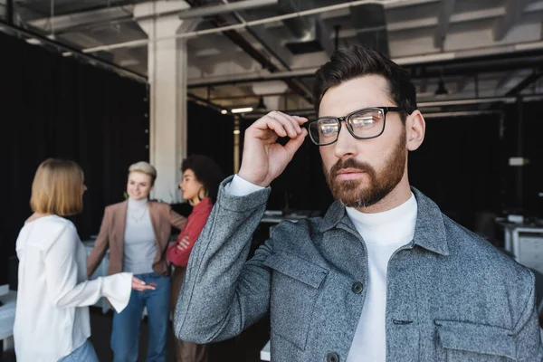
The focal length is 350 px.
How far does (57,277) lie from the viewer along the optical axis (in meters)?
1.70

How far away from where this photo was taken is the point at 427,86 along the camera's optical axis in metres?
10.0

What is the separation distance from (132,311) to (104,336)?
54.6 inches

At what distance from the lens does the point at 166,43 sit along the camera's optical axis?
5.48 m

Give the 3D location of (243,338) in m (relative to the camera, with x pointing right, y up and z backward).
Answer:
(-0.30, -1.69, -3.81)

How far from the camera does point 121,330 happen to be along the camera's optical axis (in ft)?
8.60

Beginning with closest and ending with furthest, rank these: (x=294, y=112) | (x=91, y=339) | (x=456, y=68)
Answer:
(x=91, y=339) < (x=456, y=68) < (x=294, y=112)

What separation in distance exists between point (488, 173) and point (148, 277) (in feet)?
33.1

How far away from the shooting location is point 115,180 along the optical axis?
5.15 m

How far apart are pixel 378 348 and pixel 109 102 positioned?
17.2ft

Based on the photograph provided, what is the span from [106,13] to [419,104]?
7115 mm

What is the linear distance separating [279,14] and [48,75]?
309 centimetres

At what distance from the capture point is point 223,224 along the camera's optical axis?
0.85m

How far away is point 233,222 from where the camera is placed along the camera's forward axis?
33.4 inches

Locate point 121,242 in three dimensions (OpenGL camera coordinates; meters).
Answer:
(-1.19, -0.49, -2.82)

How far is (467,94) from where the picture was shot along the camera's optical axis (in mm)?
10617

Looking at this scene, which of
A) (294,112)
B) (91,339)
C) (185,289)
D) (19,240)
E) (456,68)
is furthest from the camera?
(294,112)

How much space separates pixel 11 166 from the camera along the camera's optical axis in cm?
379

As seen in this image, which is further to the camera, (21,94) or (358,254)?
(21,94)

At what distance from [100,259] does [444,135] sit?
10014 mm

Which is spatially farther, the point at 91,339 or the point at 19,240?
the point at 91,339

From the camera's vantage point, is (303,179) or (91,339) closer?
(91,339)

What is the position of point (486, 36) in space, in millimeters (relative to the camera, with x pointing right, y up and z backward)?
(4044, 2716, -6648)
